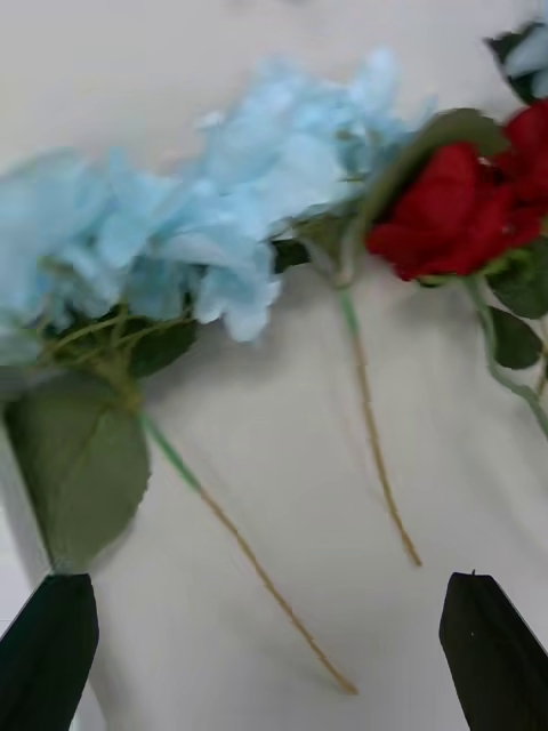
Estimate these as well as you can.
Give me the direct distance from point x=365, y=484 to point x=147, y=382. Report lengths in cm. Answer: Around 14.0 cm.
Tell me how far into the scene point x=120, y=377 sits, measured from the camera. Report lengths in cm. Answer: Somewhere near 23.7 cm.
Please estimate how far point x=329, y=450 lies from point x=496, y=75. Report lengths in cm. Answer: roughly 32.3 cm
